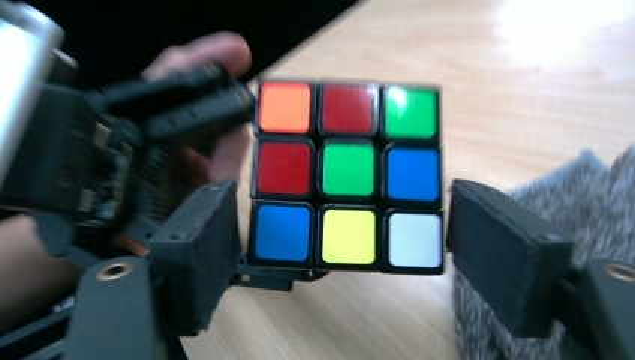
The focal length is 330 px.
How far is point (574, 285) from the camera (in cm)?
6.4
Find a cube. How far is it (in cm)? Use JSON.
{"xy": [348, 173], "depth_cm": 11.3}
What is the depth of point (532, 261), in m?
0.064
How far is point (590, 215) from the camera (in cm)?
16.7
